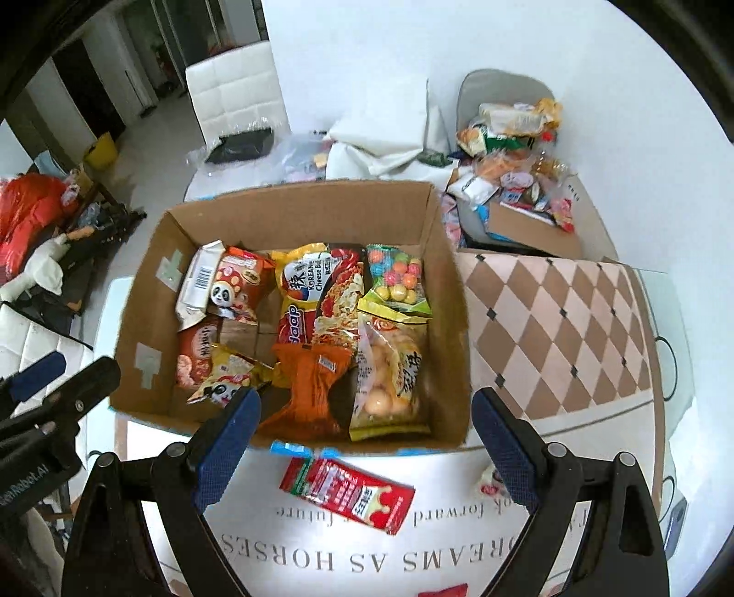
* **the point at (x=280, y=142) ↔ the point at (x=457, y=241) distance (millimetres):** 800
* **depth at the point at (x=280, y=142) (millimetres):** 959
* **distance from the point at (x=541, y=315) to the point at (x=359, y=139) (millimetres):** 790
